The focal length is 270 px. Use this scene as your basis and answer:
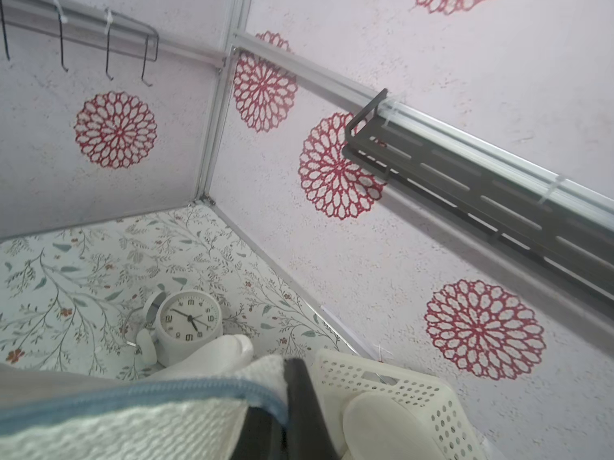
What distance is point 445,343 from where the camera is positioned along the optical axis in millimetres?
552

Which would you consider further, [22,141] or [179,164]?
[179,164]

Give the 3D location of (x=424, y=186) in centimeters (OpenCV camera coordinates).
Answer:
(16.5, -6.0, 40.4)

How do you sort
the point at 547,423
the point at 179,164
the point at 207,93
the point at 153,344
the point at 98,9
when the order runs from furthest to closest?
1. the point at 179,164
2. the point at 207,93
3. the point at 547,423
4. the point at 98,9
5. the point at 153,344

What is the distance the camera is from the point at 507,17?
0.39 metres

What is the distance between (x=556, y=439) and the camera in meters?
0.49

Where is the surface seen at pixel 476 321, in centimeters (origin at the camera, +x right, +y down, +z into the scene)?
(29.5, 14.9, 51.6)

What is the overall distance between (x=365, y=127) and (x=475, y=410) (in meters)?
0.53

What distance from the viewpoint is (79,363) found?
360mm

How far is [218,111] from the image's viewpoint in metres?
0.72

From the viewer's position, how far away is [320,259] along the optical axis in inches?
26.02

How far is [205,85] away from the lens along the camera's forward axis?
67.1 cm

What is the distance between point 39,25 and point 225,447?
606 mm

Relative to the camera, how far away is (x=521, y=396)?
50.3cm

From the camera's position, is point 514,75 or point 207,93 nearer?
point 514,75

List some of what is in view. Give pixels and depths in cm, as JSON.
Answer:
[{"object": "white alarm clock", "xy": [187, 319], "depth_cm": 43.6}]

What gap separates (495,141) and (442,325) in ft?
1.03

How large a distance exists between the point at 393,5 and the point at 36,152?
0.71 meters
